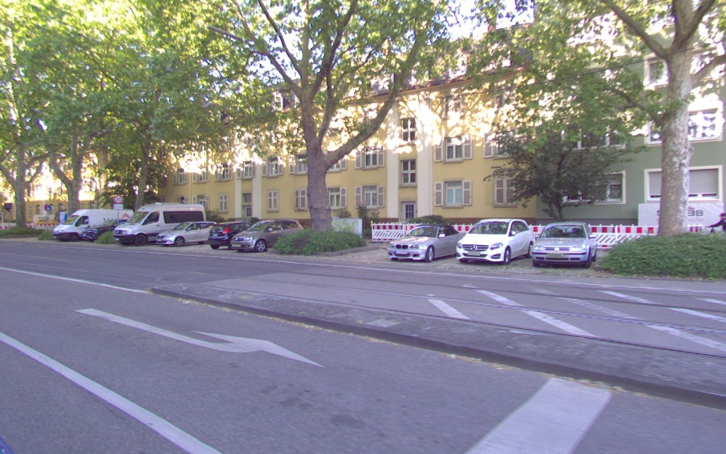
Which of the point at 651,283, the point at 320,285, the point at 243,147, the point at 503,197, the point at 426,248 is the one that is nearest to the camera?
the point at 320,285

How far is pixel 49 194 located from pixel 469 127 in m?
63.0

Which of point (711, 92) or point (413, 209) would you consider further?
point (413, 209)

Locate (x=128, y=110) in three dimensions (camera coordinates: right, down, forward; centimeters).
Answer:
(-1318, -635, 2554)

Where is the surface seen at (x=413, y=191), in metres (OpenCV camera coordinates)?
(3.52, -2.40, 32.17)

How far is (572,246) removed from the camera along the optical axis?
1440 cm

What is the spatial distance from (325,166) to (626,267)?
13.4 meters

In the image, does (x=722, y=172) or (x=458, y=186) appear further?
(x=458, y=186)

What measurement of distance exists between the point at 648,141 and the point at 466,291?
20.2 meters

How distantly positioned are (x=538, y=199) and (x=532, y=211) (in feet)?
3.01

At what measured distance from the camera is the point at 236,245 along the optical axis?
2221 cm

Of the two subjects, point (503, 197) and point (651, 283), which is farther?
point (503, 197)

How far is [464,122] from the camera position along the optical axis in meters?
30.2

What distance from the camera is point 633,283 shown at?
1127cm

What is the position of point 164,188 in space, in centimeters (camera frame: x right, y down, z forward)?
(-2170, -402, 4986)

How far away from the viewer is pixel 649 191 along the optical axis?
2413cm

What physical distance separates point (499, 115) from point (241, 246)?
694 inches

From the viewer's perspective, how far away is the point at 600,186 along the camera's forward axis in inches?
873

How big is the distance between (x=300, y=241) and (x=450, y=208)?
43.5 feet

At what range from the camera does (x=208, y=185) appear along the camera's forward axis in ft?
149

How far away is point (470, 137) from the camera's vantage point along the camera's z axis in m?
29.8

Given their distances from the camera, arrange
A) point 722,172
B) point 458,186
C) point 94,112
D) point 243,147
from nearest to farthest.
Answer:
point 722,172 → point 94,112 → point 458,186 → point 243,147

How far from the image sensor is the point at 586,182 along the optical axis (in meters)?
23.2
